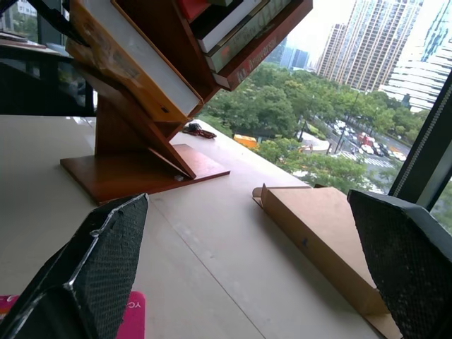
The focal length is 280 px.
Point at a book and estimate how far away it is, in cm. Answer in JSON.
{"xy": [278, 28], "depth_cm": 39.0}
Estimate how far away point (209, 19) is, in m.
0.354
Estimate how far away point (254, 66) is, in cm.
40.4
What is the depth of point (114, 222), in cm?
7.5
